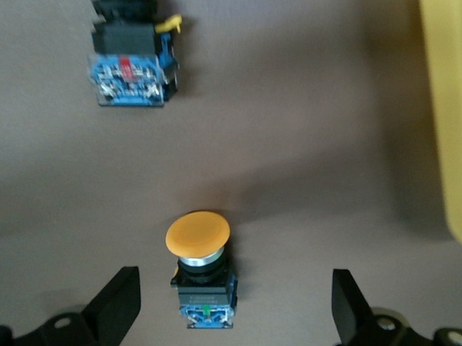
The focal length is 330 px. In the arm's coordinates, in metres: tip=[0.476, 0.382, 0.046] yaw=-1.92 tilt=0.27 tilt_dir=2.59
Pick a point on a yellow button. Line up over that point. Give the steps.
Yellow button: pixel (200, 232)
Spot straight below the gripper: (248, 215)
Error right in the image ~ -0.028 m
Error up in the image ~ 0.001 m
Image right, in the arm's axes = (cos(yaw), sin(yaw)) = (cos(-1.92), sin(-1.92)) = (-0.342, -0.940)
Image up, in the arm's axes = (-sin(yaw), cos(yaw)) = (0.940, -0.342)
Move = error right * image right + error up * image up = -0.028 * (-0.342, -0.940) + 0.001 * (0.940, -0.342) = (0.011, 0.026) m
New position = tip + move = (0.476, 0.382) + (0.011, 0.026) = (0.487, 0.408) m
Length of the move = sqrt(0.011**2 + 0.026**2) = 0.028 m
Lined up before moving (within 0.02 m)? 0.028 >= 0.02, so no
